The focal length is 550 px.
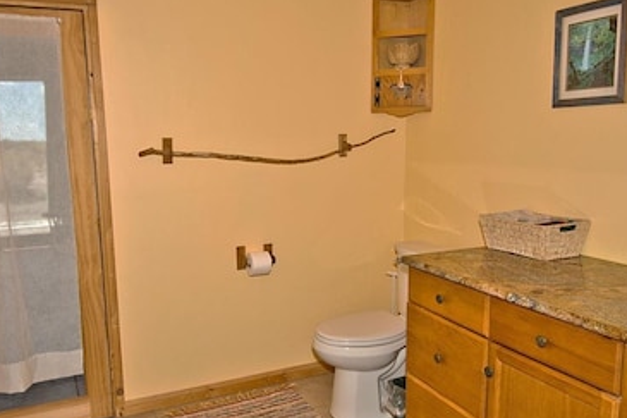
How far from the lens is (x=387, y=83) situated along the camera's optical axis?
3155 millimetres

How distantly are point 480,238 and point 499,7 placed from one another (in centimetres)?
110

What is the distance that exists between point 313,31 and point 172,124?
0.93 meters

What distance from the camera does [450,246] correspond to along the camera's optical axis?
3.00m

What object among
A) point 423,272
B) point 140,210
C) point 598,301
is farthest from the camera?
point 140,210

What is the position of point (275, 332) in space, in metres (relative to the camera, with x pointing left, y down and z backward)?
(0.22, 0.71, -3.10)

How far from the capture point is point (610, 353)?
153 cm

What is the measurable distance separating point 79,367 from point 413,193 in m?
2.06

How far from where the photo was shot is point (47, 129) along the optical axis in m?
2.44

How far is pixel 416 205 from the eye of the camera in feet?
10.7

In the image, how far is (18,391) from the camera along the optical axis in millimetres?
2535

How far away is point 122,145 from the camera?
260 cm

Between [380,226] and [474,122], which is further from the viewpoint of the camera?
[380,226]

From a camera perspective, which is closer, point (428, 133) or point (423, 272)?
point (423, 272)

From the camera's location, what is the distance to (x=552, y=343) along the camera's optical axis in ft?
5.59

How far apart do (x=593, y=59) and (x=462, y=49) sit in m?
0.75

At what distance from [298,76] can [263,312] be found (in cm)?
131

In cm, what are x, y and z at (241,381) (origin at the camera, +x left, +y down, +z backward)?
(41, 97, -303)

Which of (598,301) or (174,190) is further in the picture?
(174,190)

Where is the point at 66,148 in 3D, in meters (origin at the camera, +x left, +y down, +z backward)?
(1.16, -0.28, -2.49)

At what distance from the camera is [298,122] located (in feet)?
9.87

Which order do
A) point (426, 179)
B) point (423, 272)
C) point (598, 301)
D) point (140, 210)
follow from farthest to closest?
point (426, 179), point (140, 210), point (423, 272), point (598, 301)

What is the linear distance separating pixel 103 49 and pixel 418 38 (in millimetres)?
1684
